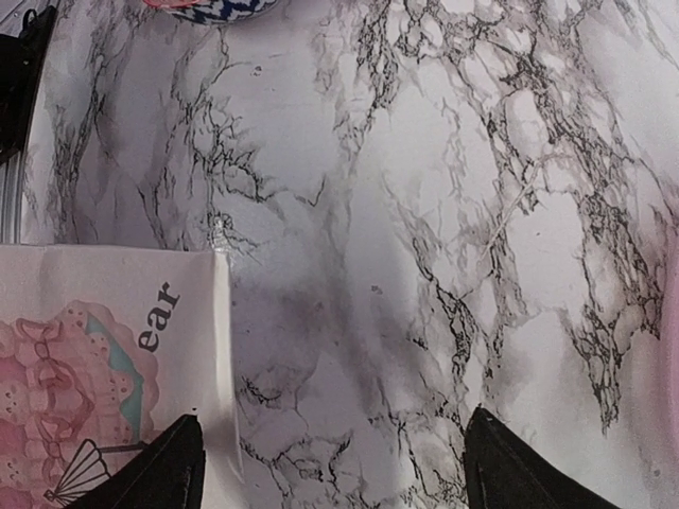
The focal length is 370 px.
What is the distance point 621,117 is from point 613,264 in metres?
0.085

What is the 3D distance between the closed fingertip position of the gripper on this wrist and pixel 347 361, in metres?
0.073

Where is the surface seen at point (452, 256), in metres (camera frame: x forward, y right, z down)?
(0.163, 0.056, 0.002)

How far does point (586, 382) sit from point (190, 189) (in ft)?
0.765

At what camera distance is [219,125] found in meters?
0.197

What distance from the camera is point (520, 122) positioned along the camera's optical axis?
0.162m

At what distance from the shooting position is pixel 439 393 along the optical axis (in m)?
0.156

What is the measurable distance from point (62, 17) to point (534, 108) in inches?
18.02

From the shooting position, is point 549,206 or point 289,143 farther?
point 289,143

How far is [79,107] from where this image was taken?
232 mm

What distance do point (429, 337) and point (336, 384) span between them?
49 mm

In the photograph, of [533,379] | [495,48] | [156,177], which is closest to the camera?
[533,379]

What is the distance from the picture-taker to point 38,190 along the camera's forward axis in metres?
0.231

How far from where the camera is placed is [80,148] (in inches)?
8.81

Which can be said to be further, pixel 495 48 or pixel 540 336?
pixel 495 48

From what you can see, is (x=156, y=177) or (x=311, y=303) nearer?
(x=311, y=303)

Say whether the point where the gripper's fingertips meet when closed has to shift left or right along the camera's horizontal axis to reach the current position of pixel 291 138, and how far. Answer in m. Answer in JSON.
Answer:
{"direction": "left", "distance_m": 0.022}

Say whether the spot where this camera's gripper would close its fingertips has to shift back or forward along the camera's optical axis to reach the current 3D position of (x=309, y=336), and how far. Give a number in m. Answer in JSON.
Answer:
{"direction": "forward", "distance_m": 0.078}

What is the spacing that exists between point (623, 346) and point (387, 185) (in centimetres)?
14.7

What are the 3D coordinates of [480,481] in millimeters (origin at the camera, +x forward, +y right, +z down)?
(81, 41, 63)

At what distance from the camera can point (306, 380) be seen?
169 millimetres

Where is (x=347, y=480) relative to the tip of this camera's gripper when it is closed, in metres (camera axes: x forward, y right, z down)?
(0.065, 0.007, 0.062)

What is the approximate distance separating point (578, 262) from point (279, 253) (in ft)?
0.486

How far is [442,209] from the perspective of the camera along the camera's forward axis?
0.166 meters

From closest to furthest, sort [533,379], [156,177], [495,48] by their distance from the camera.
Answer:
[533,379]
[495,48]
[156,177]

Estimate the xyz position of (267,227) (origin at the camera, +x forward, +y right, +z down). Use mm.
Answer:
(183, -32, -12)

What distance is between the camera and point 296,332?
0.173 m
